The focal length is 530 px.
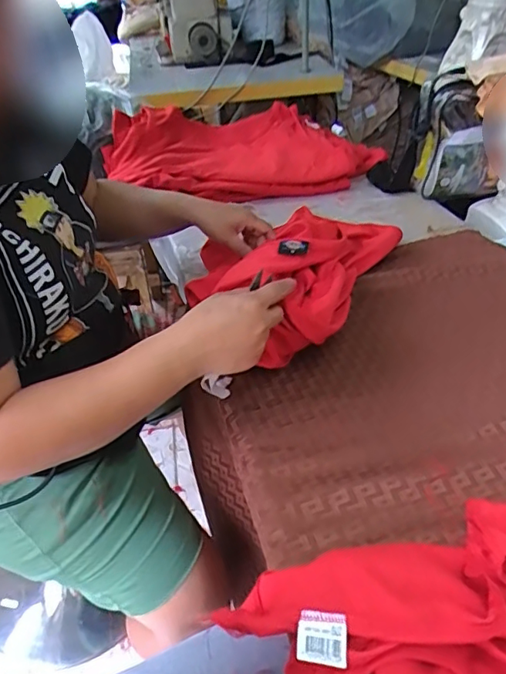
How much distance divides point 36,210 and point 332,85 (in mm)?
1158

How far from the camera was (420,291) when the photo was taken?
0.76m

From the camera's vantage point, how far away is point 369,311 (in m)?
0.73

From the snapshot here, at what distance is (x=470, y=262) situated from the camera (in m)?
0.81

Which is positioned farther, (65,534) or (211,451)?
(211,451)

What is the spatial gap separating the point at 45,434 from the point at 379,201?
76.1 centimetres

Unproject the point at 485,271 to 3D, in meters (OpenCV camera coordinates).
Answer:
(0.348, -0.099, 0.790)

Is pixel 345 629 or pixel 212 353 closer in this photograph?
pixel 345 629

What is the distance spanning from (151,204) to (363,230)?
34.2 cm

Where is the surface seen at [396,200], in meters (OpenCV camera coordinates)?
(0.274, -0.259, 1.006)

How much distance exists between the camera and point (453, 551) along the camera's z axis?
17.57 inches

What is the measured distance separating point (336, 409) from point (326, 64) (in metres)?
1.30

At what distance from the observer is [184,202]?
2.526ft

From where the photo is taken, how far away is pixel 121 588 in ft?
2.09

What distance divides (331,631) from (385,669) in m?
0.04

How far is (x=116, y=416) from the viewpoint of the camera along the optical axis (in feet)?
1.63

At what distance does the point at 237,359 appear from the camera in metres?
0.51

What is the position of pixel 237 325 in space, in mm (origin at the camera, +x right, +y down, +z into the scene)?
(-15, -10, 494)

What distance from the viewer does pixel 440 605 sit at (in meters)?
0.39

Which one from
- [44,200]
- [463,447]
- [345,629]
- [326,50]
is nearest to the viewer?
[345,629]

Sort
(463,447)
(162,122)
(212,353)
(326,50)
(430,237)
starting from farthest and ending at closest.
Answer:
(326,50) > (162,122) > (430,237) > (463,447) > (212,353)

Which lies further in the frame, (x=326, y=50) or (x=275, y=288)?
(x=326, y=50)

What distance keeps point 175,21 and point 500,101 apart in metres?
1.04
